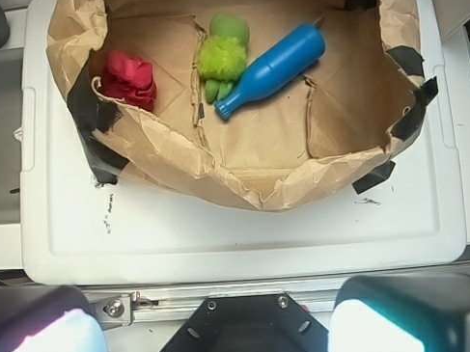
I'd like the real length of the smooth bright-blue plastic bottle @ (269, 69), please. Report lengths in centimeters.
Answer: 11.1 cm or so.
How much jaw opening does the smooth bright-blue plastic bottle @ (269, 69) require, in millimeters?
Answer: Approximately 33 mm.
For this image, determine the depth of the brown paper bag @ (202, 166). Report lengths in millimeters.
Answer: That's 166 mm.
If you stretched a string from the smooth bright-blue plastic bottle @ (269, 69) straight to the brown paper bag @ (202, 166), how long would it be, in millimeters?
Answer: roughly 150 mm
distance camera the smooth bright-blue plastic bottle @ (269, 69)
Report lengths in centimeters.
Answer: The depth is 27.0 cm.
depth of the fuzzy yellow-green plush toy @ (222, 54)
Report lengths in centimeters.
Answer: I'd estimate 26.6 cm.
